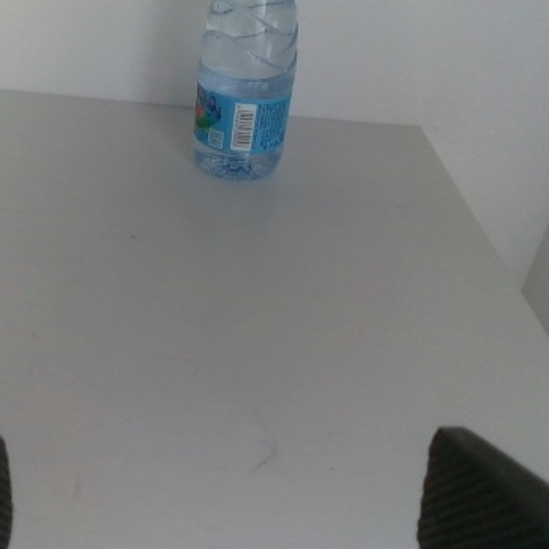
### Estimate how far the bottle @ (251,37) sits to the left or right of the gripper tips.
3.7 centimetres to the right

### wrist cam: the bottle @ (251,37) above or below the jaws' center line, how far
6.0 centimetres up

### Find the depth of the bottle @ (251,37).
~46.6 centimetres

